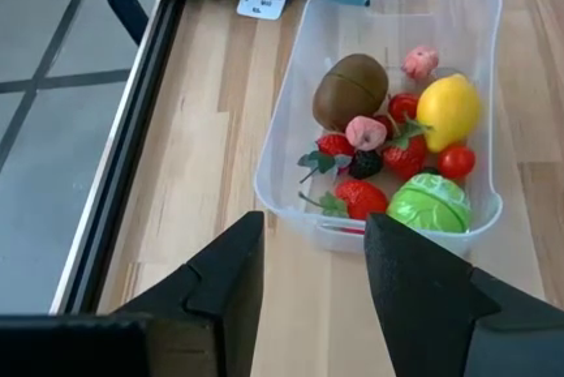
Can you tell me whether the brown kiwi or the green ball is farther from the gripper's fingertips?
brown kiwi
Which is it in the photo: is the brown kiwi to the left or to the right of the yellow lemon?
left
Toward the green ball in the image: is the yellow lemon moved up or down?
down
